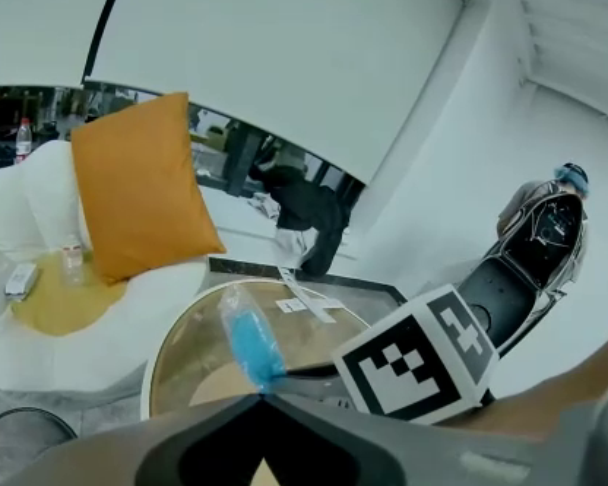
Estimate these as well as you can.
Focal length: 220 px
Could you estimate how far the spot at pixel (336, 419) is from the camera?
~6.9 cm

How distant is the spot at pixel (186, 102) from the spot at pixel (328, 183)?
~147.6 cm

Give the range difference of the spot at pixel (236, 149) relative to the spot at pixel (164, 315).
~69.1 cm

